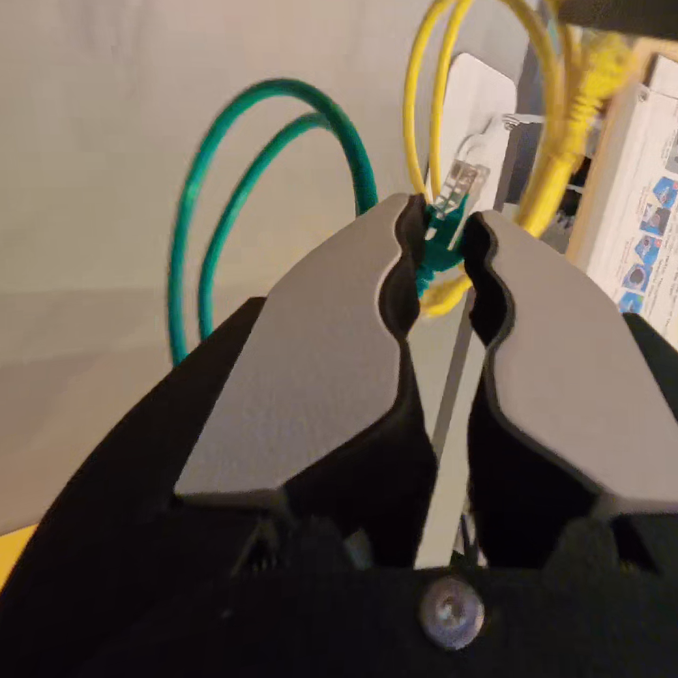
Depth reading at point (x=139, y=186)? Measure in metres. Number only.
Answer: 0.301
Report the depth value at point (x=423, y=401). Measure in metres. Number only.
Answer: 0.678
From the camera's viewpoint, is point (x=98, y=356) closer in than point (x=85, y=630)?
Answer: nope
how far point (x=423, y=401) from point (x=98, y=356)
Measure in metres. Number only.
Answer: 0.430
